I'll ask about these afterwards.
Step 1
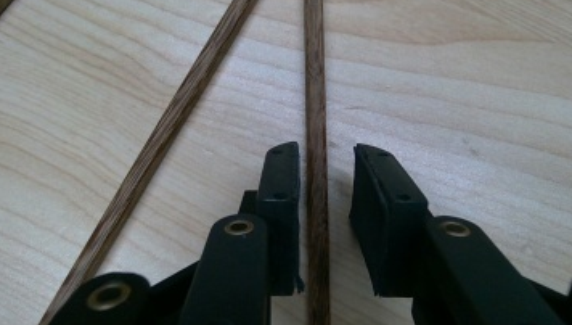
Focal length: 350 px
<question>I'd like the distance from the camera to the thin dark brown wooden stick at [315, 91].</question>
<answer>123 millimeters</answer>
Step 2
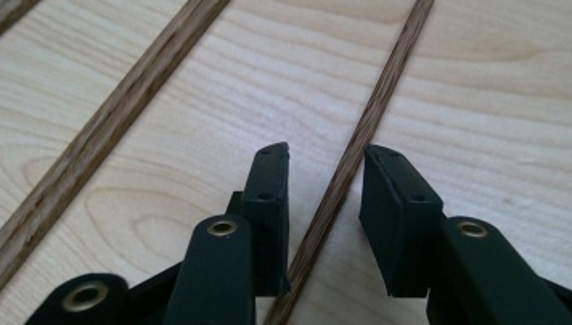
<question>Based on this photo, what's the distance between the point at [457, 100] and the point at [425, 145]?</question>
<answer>24 millimeters</answer>
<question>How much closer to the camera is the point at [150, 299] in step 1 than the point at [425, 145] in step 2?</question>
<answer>62 millimeters</answer>
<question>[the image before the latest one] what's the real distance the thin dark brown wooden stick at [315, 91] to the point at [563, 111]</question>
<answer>87 millimeters</answer>
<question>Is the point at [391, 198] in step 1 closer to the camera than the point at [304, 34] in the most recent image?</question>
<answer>yes</answer>
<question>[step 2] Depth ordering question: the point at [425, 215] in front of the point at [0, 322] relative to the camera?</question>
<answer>yes</answer>
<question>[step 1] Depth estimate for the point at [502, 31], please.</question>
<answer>128 millimeters</answer>
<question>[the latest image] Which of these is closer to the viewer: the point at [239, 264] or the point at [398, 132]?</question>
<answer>the point at [239, 264]</answer>
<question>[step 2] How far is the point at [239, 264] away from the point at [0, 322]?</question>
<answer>98 millimeters</answer>
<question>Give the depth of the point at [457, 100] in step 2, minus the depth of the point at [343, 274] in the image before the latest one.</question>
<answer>22 millimeters</answer>
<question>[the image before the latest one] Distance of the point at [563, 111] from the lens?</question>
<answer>119 millimeters</answer>
